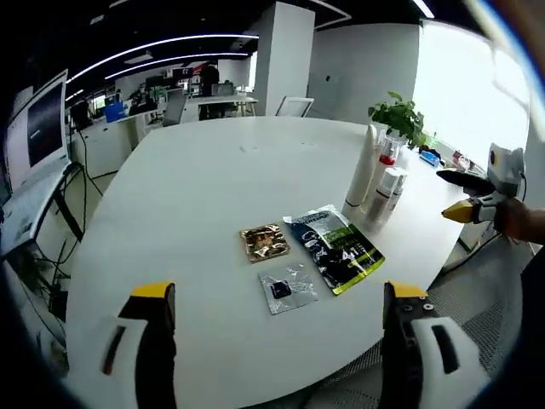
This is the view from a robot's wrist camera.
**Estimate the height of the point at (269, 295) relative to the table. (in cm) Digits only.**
0.0

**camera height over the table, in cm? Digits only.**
21.5

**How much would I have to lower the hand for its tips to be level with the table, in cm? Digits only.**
9.9

